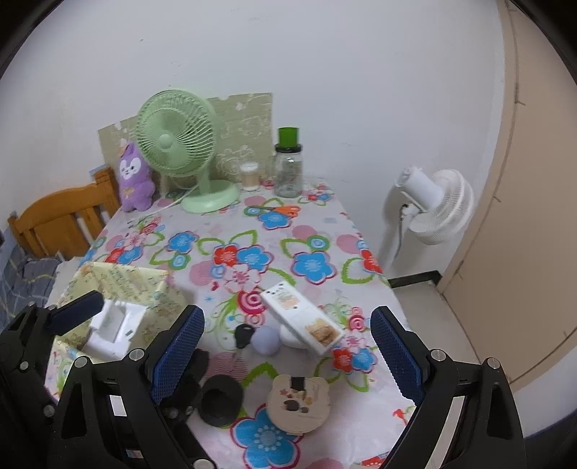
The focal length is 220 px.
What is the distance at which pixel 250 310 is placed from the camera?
32.6cm

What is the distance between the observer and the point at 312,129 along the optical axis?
2.014ft

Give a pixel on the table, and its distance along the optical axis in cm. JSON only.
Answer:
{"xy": [317, 223], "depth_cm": 50.0}

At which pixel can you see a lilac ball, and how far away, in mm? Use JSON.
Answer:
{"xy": [266, 341], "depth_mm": 280}

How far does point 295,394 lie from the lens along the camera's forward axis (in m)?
0.222

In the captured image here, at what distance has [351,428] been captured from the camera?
0.189 metres

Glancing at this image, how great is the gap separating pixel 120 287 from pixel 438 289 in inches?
62.06

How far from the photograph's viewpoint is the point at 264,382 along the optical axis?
0.242 m

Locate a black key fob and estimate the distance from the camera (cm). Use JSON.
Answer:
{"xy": [244, 336], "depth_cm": 29.0}

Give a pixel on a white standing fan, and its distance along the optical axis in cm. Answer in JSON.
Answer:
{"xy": [438, 207], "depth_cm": 58.7}

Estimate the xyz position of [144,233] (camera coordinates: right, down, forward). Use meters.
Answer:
(-0.365, -0.035, 0.483)

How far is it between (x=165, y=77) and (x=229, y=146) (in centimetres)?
31.6

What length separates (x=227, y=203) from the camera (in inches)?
22.46

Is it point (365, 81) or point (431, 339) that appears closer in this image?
point (365, 81)

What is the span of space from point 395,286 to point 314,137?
3.303ft

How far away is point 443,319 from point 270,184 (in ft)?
4.014

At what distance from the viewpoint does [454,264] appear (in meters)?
1.047

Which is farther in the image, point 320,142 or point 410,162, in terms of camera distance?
point 410,162

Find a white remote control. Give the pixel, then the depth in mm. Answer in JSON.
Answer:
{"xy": [301, 318], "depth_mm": 270}

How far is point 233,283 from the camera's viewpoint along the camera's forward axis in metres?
0.368

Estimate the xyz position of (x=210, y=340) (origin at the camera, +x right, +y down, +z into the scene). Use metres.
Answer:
(-0.109, 0.133, 0.285)

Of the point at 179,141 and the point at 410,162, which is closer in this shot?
the point at 179,141
